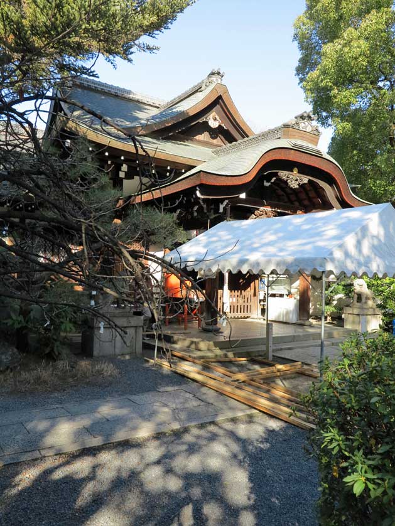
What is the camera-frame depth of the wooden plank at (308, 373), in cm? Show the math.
Opposite edges: (299, 369), (319, 374)
Physical size across the view ≈ 36.9 cm
Apparent size = √((319 − 299)² + (374 − 369)²) = 21 px
Focal length ≈ 400 px
Depth = focal length × physical size ÷ apparent size = 400 × 36.9 ÷ 21 = 702.9 cm
